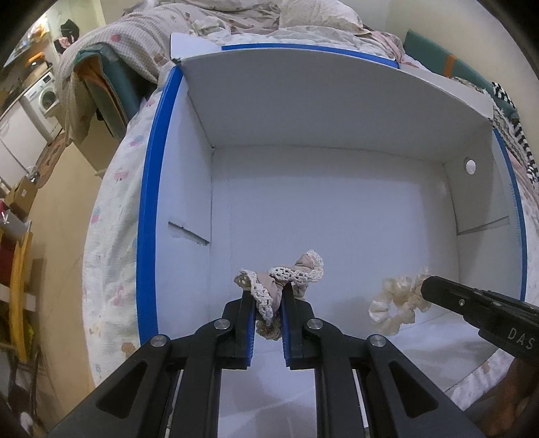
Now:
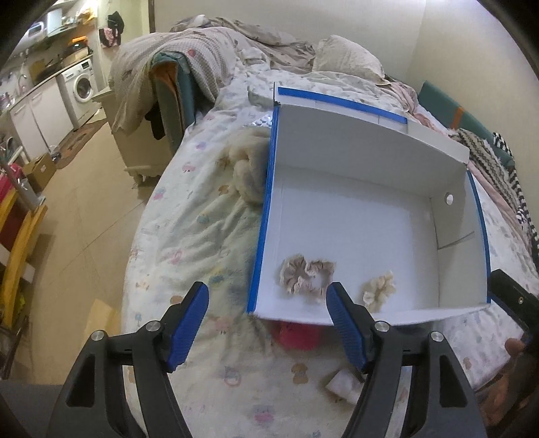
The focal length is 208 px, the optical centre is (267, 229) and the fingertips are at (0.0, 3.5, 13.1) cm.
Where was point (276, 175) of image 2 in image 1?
[214, 162]
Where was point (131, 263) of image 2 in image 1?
[83, 304]
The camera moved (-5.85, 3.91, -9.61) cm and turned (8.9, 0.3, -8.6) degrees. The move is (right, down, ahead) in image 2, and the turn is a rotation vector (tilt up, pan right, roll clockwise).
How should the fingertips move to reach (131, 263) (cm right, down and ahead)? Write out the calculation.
In image 1: (83, 304)
Lens distortion: too large to triangulate
Estimated depth ~ 26.5 cm
Right of the camera ~ -20.7 cm
Down from the camera ~ 5.2 cm
From the fingertips = (right, down, depth) - fingertips = (-20.7, 5.2, 26.5) - (0.0, 3.5, 13.1) = (-20.7, 1.7, 13.4) cm
Between the fingers? no
